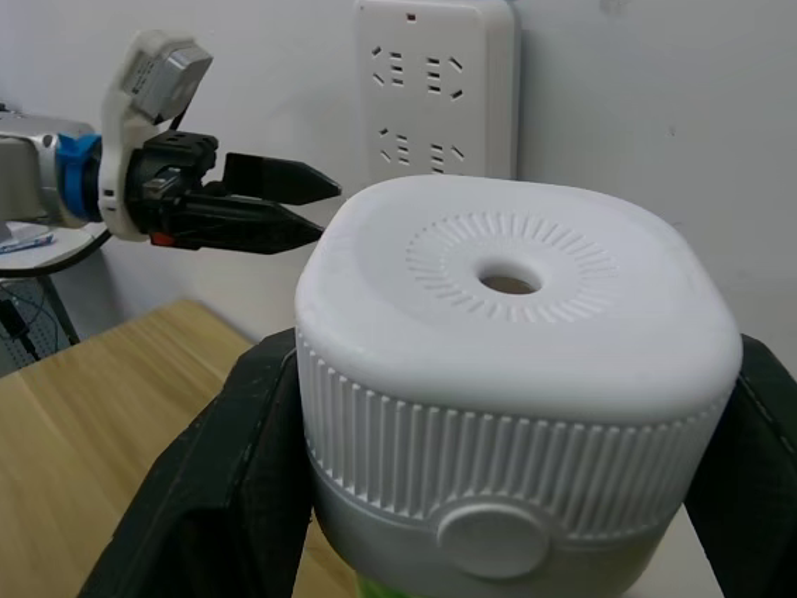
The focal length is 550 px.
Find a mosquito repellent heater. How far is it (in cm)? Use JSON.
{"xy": [518, 348], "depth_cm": 6.2}
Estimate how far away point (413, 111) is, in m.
0.280
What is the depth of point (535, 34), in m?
0.261
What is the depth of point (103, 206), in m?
0.281
